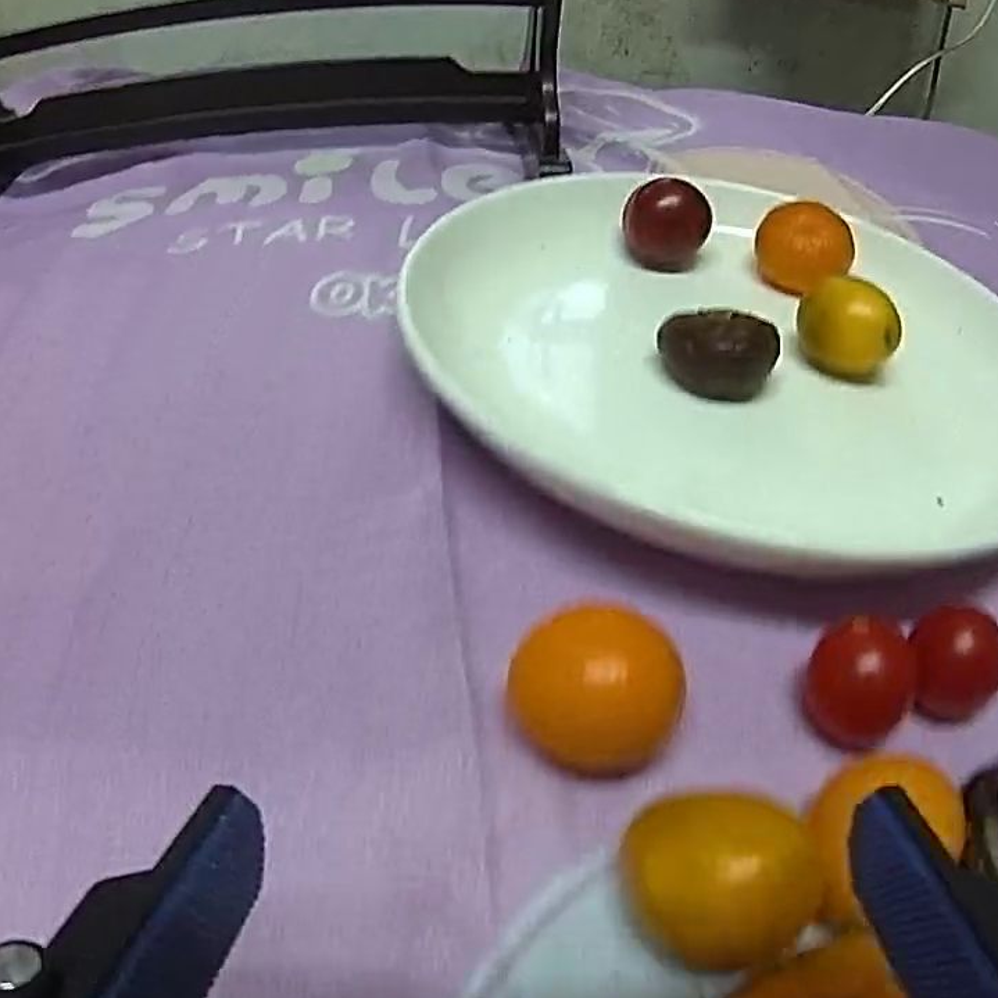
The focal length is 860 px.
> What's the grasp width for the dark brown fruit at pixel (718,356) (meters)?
0.041
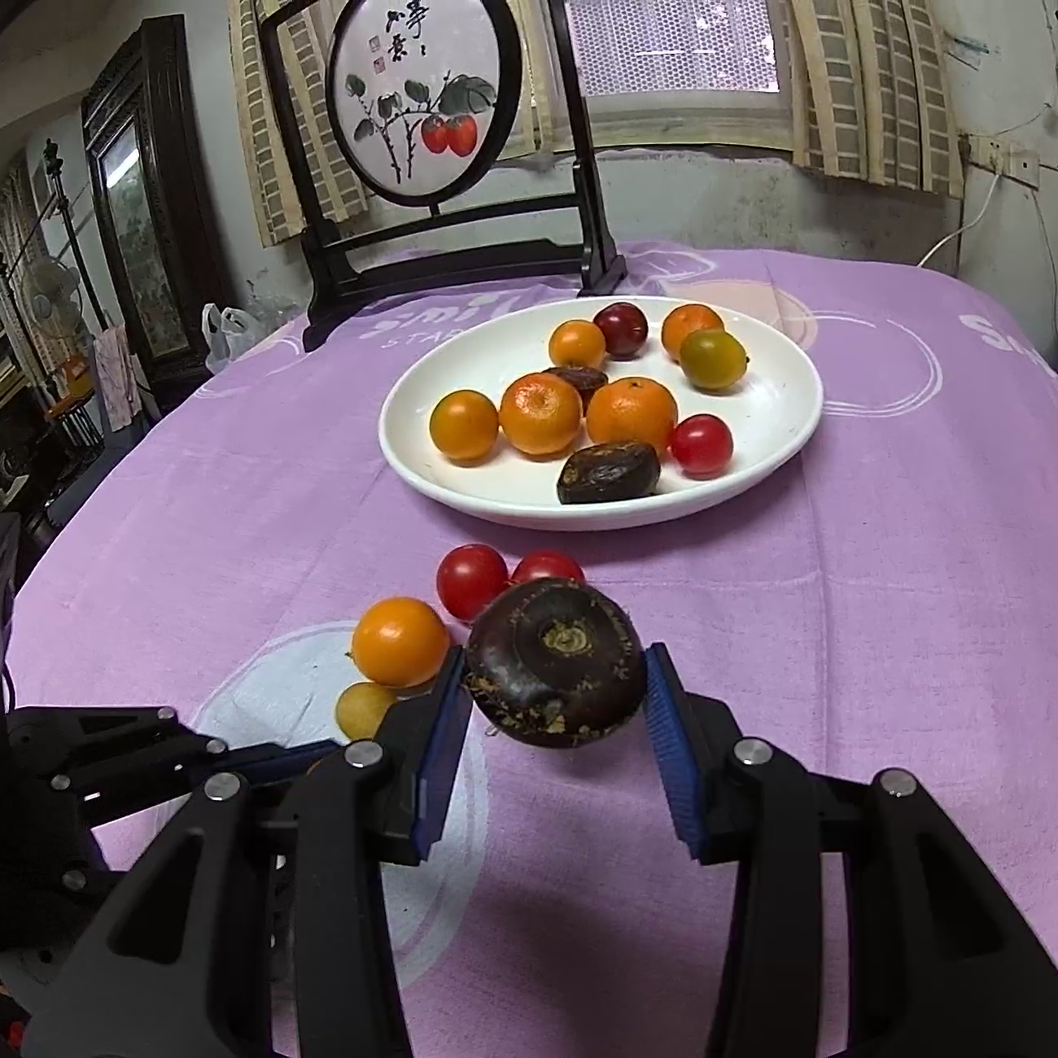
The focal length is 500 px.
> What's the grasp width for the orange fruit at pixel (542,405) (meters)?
0.043
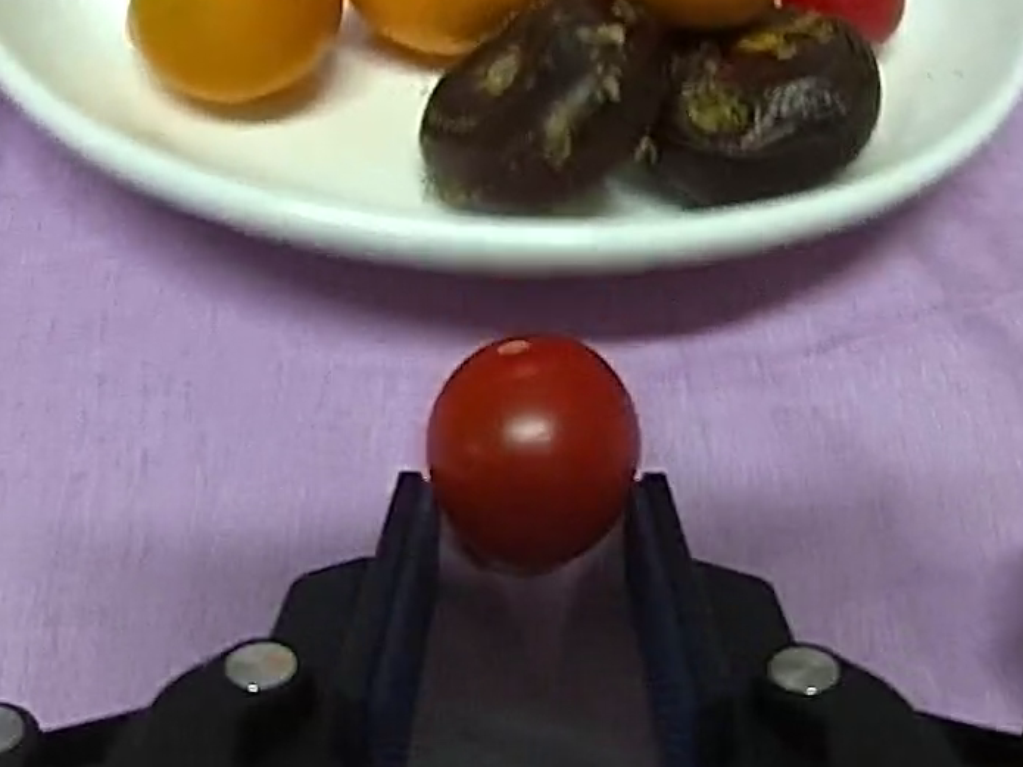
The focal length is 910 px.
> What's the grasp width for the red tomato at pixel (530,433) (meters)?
0.027
